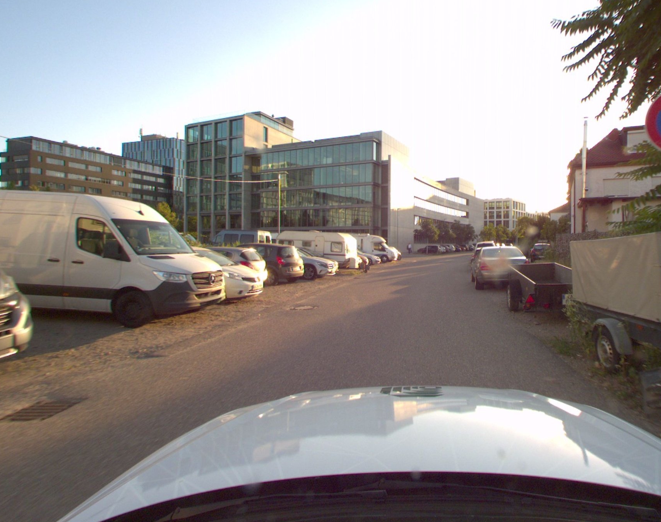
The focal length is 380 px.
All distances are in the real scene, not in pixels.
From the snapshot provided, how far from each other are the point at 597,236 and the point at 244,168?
7287 centimetres

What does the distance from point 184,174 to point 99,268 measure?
79526mm

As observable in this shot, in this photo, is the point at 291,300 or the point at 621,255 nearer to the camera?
the point at 621,255

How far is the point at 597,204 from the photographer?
721 inches

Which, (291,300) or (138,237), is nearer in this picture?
(138,237)

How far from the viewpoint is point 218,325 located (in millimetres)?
8361

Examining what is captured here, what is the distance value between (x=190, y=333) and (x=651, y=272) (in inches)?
286

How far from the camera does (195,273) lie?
841 cm

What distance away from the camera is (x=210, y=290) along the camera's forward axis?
871 cm

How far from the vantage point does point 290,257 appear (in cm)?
1569

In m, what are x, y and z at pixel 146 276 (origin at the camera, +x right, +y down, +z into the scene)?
(-3.37, 0.27, 8.03)

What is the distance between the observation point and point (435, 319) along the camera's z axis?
7.65 meters

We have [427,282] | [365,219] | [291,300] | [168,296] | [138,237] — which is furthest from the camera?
[365,219]

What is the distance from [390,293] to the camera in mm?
12157

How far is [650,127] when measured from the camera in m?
2.78

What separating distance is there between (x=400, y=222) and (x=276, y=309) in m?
53.0

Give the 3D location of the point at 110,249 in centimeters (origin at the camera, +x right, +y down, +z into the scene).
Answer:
(-401, -23, 805)

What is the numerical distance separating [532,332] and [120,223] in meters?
8.17

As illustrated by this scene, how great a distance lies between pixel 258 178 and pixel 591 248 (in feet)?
247

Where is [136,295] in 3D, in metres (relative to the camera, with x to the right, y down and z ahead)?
(-3.56, 0.63, 8.06)

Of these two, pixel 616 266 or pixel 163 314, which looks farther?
pixel 163 314

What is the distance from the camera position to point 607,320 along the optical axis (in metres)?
3.87

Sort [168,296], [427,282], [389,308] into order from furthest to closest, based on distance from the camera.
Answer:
[427,282]
[389,308]
[168,296]
